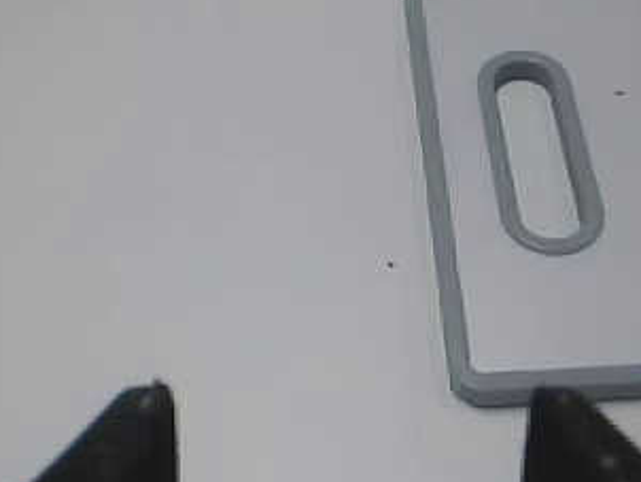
depth to the surface at x=30, y=221: 44 cm.
Euclidean distance the surface at x=96, y=149 to the surface at x=9, y=15: 11 cm.
camera depth of the surface at x=96, y=149: 46 cm.
estimated depth of the surface at x=272, y=351: 39 cm.
the surface at x=88, y=221 depth estimate: 44 cm.
lens-to-surface at x=9, y=15 distance: 52 cm.
